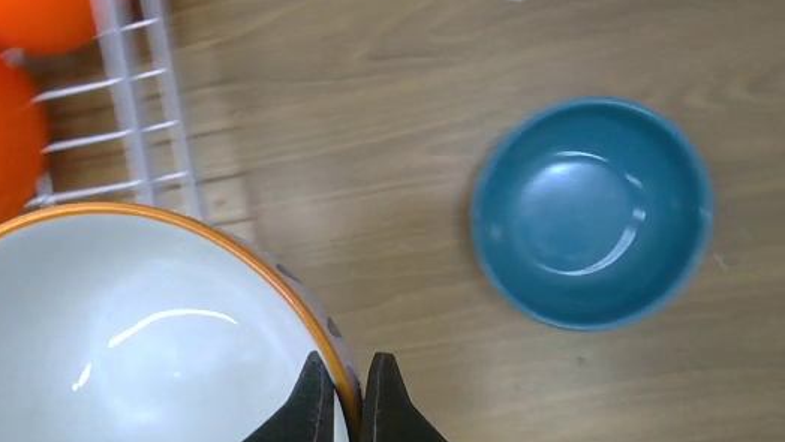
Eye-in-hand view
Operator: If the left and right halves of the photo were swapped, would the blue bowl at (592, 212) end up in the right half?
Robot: No.
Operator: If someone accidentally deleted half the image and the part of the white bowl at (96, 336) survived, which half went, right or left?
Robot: Right.
